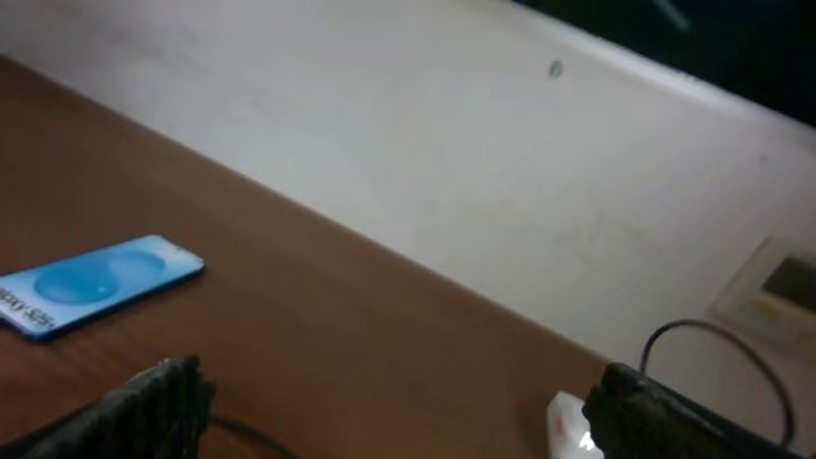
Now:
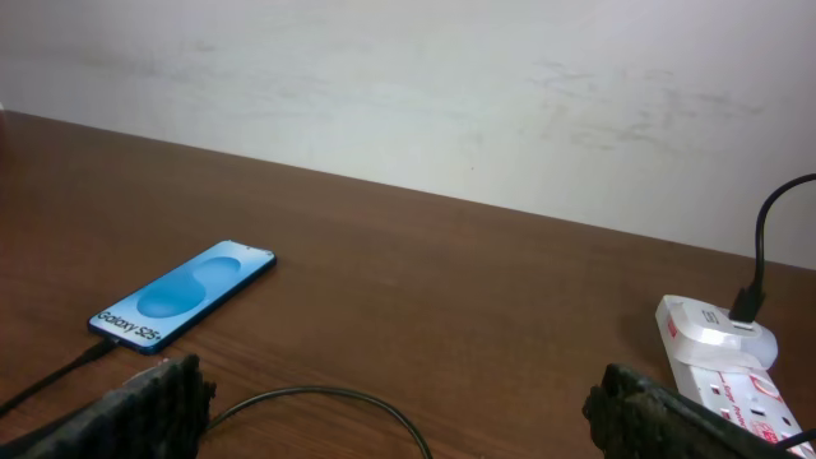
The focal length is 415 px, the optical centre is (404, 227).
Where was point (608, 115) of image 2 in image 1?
[546, 218]
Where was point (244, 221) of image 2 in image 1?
[179, 219]
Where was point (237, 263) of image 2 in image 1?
[162, 263]
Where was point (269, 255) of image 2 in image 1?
[199, 263]
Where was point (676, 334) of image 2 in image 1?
[562, 432]
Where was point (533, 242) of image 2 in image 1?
[455, 314]
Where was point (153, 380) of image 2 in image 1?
on the gripper
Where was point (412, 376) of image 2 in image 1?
[316, 424]
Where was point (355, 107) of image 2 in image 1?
[323, 140]
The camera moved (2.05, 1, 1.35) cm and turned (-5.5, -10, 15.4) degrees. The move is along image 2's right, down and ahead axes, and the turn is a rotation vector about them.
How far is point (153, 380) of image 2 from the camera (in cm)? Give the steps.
Match in image 1: it moves with the camera, so can't triangulate
Estimated depth ≈ 7.8 cm
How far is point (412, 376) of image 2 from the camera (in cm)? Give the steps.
Match in image 1: (316, 424)
Lens distortion: small
With the camera's turn undone = (316, 424) rotated by (5.5, 10, -15.4) degrees = (438, 382)
Disparity in x = 438 − 412 = 26 px
Pixels from centre = 438 − 404 = 34 px
Depth = (focal length × move right − pixels from centre × move ahead) ÷ disparity = (415 × 2.05 − 34 × 1.35) ÷ 26 = (850.75 − 45.9) ÷ 26 = 804.85 ÷ 26 = 31.0 cm
